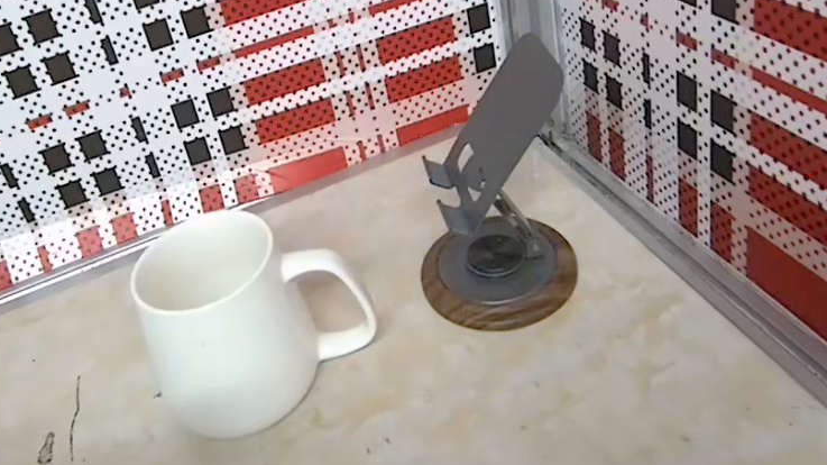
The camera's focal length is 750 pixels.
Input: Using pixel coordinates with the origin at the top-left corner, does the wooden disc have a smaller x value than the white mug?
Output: No
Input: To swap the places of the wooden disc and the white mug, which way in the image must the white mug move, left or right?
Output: Right
